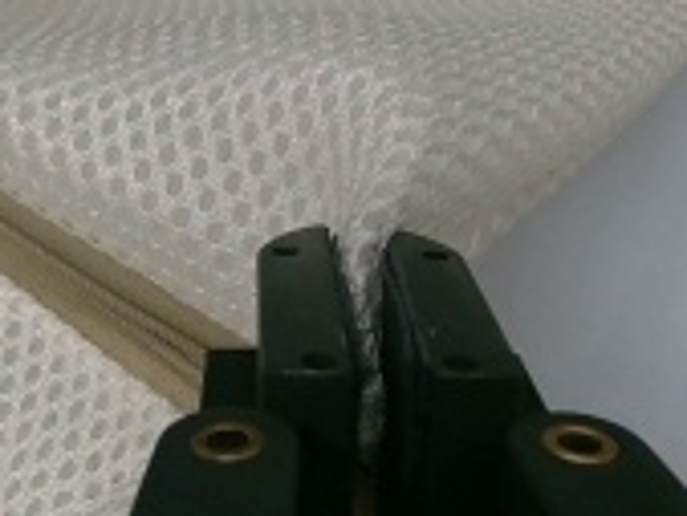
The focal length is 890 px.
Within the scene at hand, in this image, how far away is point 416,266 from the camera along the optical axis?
3.81 inches

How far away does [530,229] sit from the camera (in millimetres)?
199

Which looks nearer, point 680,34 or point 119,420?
point 119,420

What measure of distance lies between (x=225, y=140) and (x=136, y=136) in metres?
0.015

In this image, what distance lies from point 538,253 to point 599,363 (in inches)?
1.09

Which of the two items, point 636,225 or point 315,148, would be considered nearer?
point 315,148

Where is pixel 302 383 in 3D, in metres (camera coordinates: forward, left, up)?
(0.078, 0.004, -0.011)

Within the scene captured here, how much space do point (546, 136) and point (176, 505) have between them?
0.099 metres

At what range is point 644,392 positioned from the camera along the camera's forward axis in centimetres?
17.7

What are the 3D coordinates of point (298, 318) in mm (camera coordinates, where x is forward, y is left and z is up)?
(87, 5, -6)

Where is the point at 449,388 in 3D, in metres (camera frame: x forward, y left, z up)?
(0.076, -0.009, -0.011)

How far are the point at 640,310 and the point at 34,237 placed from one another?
0.397ft

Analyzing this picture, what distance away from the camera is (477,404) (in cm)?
7.6

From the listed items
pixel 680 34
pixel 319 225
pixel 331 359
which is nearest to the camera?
pixel 331 359

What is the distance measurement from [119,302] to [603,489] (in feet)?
0.289

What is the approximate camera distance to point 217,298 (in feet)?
0.426

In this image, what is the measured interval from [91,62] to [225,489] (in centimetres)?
10.2

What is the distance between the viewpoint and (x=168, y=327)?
0.132 meters

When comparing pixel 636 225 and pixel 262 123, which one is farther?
pixel 636 225

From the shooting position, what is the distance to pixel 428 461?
0.254 ft

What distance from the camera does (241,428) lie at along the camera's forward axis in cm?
7.3

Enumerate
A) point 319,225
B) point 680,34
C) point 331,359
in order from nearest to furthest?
point 331,359 < point 319,225 < point 680,34

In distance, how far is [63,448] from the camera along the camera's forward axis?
0.124 metres
